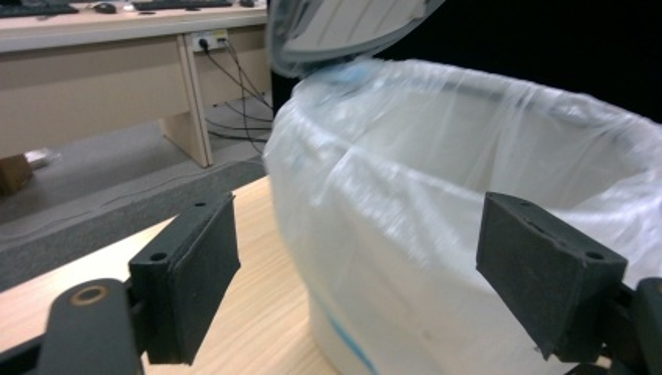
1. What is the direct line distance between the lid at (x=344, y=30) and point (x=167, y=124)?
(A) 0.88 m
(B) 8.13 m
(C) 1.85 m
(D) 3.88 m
C
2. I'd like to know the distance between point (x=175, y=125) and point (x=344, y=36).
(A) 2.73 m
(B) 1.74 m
B
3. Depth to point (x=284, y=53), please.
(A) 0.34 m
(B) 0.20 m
B
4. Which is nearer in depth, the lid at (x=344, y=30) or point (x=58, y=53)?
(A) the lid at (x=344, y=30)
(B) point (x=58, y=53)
A
